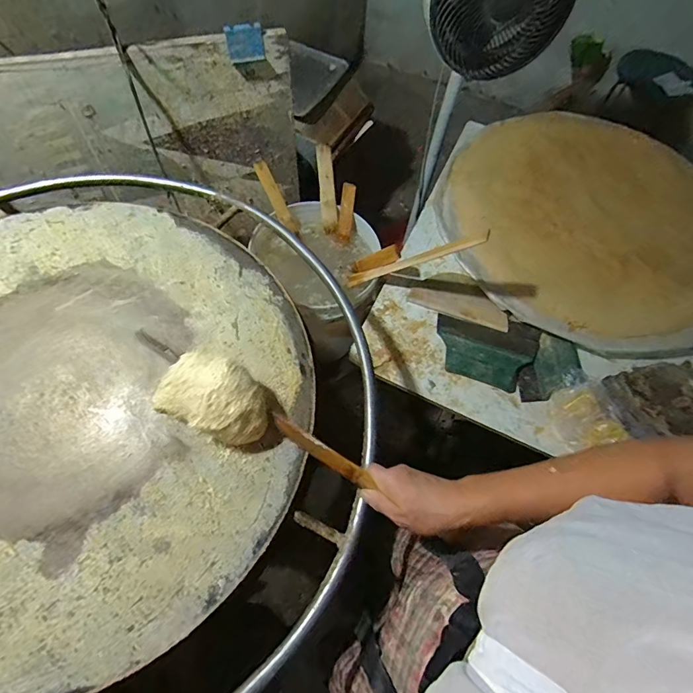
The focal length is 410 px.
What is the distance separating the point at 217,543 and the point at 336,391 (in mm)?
627

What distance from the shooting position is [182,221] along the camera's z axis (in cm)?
66.3

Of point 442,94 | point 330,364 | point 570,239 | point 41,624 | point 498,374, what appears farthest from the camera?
point 442,94

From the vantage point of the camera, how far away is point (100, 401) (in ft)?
1.741

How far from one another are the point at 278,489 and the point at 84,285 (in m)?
0.410

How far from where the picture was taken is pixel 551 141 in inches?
39.64

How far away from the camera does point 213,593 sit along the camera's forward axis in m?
0.454

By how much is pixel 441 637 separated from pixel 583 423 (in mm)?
487

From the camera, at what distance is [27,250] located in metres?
0.615

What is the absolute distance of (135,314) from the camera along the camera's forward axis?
583 mm

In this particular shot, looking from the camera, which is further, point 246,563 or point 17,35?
point 17,35

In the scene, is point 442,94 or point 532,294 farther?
point 442,94

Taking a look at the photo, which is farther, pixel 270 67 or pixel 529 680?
pixel 270 67

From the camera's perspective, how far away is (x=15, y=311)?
1.887ft

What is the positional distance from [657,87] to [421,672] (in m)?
2.379

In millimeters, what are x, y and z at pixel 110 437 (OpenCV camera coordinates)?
(-294, 113, 513)

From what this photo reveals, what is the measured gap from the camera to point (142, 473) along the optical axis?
49.8cm

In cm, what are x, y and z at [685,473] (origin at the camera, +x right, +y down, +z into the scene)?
(29.2, 11.0, 35.5)

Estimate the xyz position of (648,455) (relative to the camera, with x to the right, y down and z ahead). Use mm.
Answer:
(276, 99, 377)

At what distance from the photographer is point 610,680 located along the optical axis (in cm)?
21.0

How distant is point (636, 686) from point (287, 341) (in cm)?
48.5

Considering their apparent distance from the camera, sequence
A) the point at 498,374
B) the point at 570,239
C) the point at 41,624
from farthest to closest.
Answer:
the point at 570,239
the point at 498,374
the point at 41,624

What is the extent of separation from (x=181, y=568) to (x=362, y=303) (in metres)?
0.597
